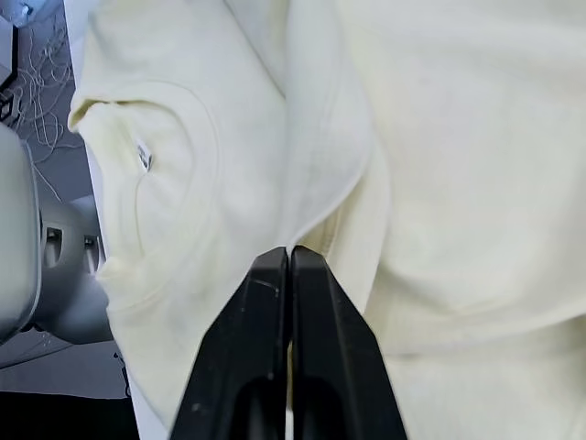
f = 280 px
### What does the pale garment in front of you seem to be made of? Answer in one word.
Fabric

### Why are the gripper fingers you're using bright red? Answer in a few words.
They're black, not red.

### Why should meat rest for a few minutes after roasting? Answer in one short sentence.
Resting helps the meat hold on to its juices when it's cut.

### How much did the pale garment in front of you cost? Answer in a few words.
Can't tell from the photo.

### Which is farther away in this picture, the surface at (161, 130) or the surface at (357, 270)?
The surface at (161, 130) is more distant.

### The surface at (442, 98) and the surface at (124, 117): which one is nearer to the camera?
The surface at (442, 98) is nearer.

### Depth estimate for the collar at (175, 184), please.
It's about 155 mm away.

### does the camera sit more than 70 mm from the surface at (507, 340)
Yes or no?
yes

